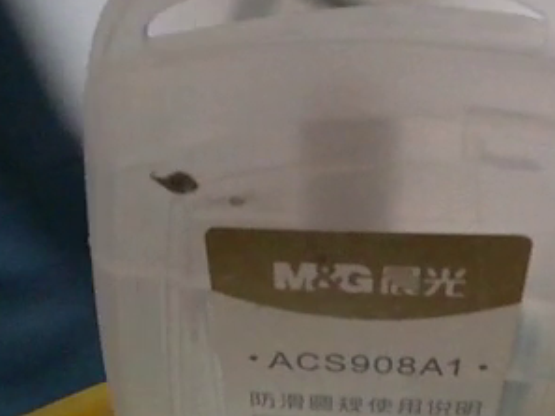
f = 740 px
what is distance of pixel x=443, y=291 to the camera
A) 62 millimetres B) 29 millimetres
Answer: A
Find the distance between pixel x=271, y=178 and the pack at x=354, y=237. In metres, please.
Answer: 0.008 metres.
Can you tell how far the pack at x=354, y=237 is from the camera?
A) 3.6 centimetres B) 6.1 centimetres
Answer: B
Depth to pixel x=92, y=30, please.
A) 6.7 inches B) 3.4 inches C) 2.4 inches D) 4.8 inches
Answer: A
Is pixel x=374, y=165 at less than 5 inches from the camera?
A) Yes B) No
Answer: A
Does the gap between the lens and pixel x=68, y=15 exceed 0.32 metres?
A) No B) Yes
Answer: A
